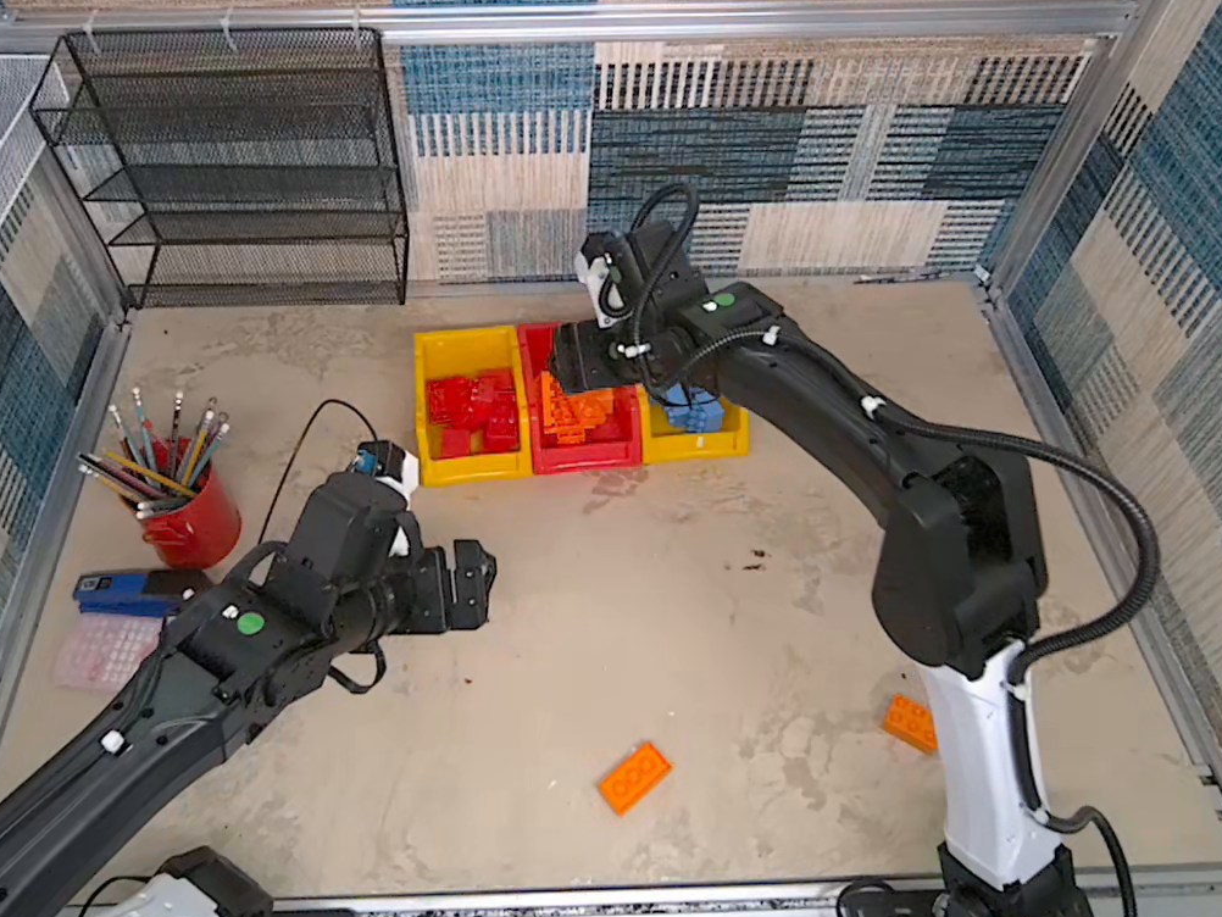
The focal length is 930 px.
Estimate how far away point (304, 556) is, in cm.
58.8
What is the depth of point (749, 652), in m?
0.91
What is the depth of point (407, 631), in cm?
70.0
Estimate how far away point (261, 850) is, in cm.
81.2
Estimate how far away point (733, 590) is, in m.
0.96
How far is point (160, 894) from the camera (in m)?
0.63
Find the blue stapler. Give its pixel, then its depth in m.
(114, 594), 0.924 m
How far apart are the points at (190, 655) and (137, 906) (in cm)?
21.1
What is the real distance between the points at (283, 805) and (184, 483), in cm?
32.5
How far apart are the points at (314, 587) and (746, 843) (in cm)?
48.2
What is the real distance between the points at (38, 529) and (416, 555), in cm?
61.1
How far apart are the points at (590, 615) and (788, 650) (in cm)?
19.7
